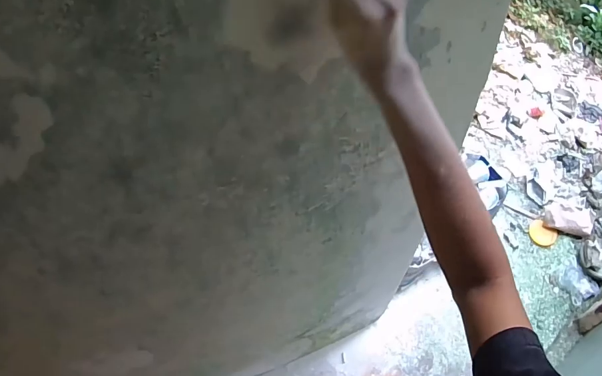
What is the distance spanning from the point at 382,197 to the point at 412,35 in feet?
1.093

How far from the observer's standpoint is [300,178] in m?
0.555

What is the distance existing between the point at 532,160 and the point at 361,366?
1.486 m

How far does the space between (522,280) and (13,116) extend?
1.912 meters

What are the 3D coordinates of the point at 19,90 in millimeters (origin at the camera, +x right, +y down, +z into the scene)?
(-232, -73, 272)

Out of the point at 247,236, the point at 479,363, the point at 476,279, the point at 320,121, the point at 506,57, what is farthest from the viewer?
the point at 506,57

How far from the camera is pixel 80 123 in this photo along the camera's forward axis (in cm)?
32.7

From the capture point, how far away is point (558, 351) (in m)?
1.376

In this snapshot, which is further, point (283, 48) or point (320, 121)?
point (320, 121)

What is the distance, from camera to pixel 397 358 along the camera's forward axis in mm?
1454

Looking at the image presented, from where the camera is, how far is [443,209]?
0.376 meters

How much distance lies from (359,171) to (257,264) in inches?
9.31

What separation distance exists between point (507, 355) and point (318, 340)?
44.78 inches

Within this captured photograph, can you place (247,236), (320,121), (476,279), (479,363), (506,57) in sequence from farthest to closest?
(506,57)
(247,236)
(320,121)
(476,279)
(479,363)

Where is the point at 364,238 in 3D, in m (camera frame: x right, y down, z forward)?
(0.128, 0.103, 0.820)

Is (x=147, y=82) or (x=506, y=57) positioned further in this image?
(x=506, y=57)

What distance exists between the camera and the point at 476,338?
1.110ft

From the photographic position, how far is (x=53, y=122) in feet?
1.019

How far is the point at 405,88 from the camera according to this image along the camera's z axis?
0.362 metres

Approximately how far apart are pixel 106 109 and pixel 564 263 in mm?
1994

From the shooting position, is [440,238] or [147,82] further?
[440,238]

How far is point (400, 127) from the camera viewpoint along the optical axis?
1.220 feet

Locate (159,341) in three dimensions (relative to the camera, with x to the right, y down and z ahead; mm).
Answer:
(-296, 335, 793)
